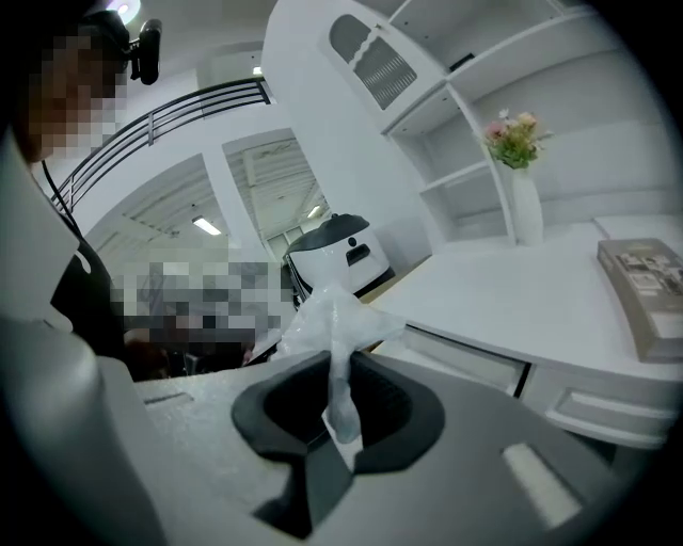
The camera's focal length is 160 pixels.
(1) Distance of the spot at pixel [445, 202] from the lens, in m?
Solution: approximately 0.61 m
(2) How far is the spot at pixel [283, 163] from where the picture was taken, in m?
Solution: approximately 2.27 m
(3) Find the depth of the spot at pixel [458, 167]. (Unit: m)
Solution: approximately 0.52 m
